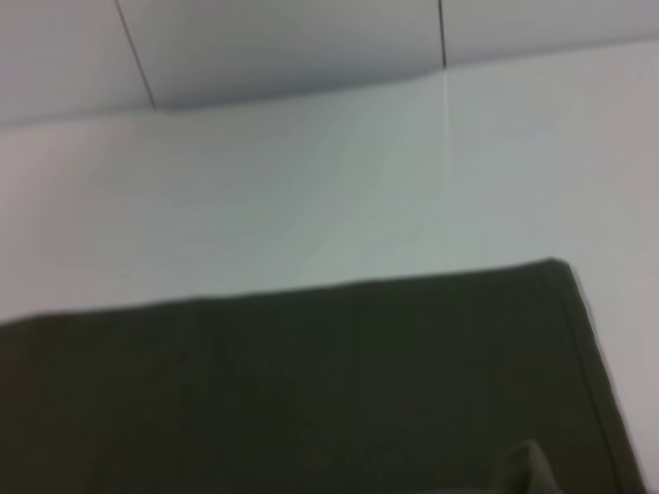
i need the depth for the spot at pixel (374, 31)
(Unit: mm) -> It's about 748 mm away.
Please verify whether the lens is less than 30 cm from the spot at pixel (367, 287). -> No
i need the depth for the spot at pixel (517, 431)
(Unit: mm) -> About 324 mm.
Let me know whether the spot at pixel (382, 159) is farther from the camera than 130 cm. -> No
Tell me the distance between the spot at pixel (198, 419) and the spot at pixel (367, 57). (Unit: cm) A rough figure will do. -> I get 53 cm.
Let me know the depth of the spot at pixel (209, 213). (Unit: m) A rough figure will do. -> The camera is 0.59 m from the spot at pixel (209, 213).
